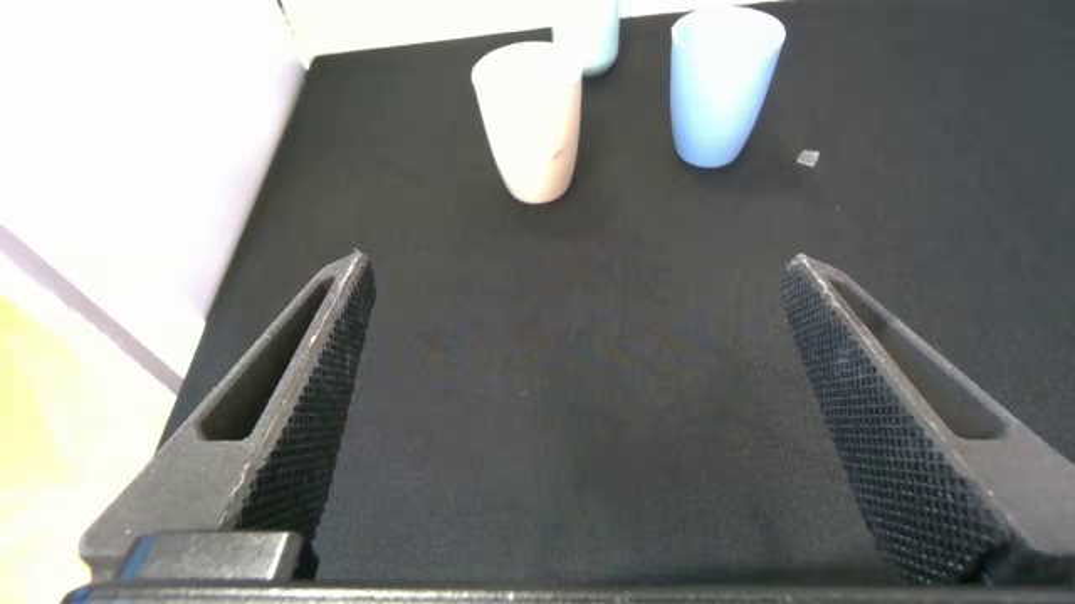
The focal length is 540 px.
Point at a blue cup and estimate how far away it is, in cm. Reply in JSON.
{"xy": [726, 39], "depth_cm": 41.9}
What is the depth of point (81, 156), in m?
0.34
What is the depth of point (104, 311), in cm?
34.2
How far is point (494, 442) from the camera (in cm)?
31.6
